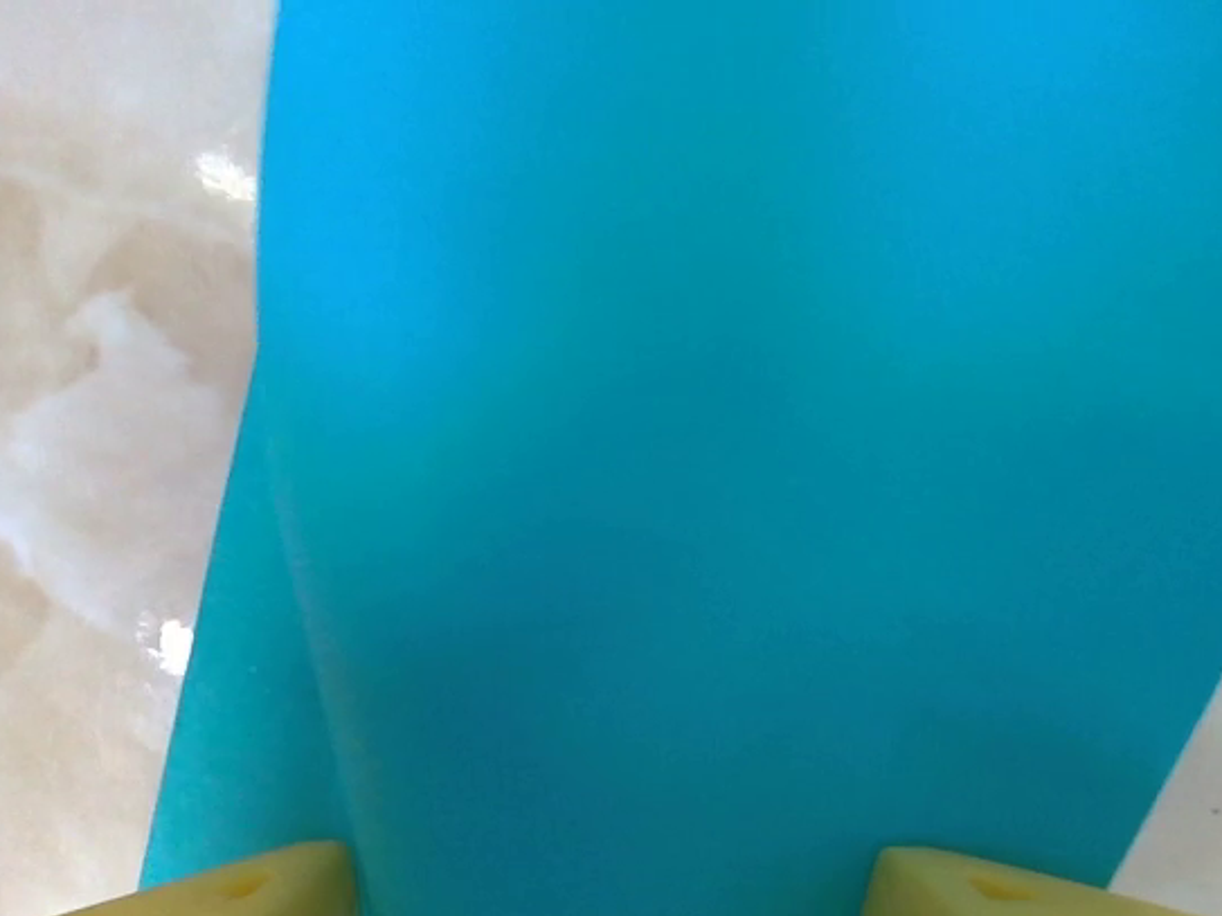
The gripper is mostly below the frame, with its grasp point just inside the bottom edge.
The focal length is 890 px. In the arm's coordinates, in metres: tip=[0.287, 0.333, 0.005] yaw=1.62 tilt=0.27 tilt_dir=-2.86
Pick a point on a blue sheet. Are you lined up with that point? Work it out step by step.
Blue sheet: at (788, 451)
Spot straight below the gripper: (623, 883)
Error right in the picture ~ 0.015 m
Error up in the picture ~ 0.046 m
Picture right, in the arm's axes = (cos(yaw), sin(yaw)) = (cos(1.62), sin(1.62)) = (-0.049, 0.999)
Picture up, in the arm's axes = (-sin(yaw), cos(yaw)) = (-0.999, -0.049)
Move = error right * picture right + error up * picture up = 0.015 * (-0.049, 0.999) + 0.046 * (-0.999, -0.049) = (-0.047, 0.013) m
New position = tip + move = (0.287, 0.333) + (-0.047, 0.013) = (0.240, 0.346) m
Length of the move = sqrt((-0.047)**2 + 0.013**2) = 0.049 m
Lined up (within 0.02 m)? 0.049 >= 0.02, so no
